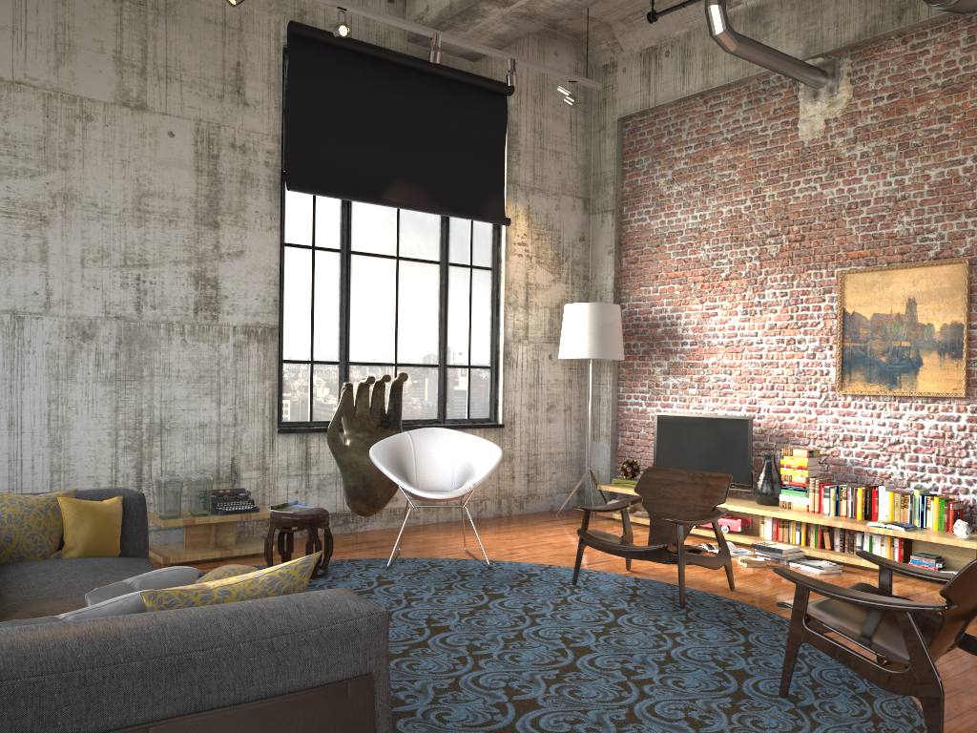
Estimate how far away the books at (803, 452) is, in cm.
740.6
